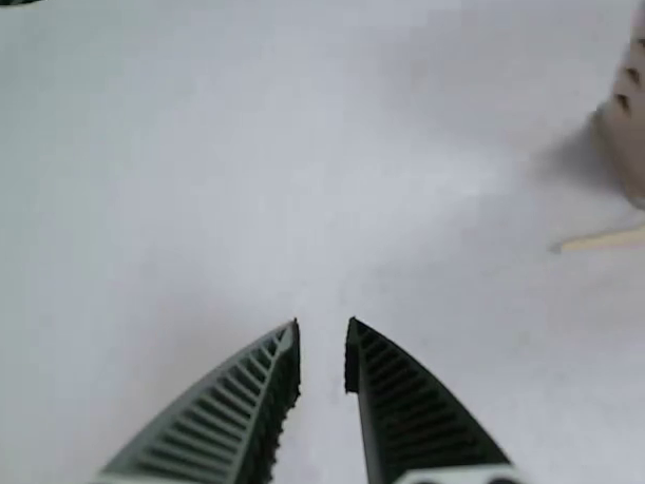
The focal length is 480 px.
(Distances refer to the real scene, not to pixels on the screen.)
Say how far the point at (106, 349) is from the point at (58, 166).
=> 12.5 cm
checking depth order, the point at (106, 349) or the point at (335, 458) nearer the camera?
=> The point at (335, 458)
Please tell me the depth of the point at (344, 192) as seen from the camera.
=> 23.4 cm
